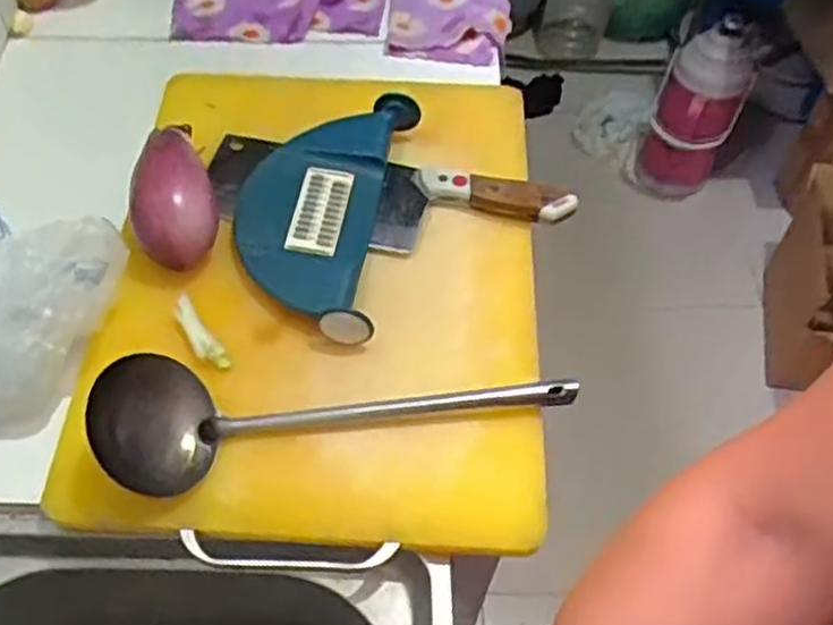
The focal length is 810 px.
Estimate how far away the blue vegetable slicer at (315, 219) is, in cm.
64.6
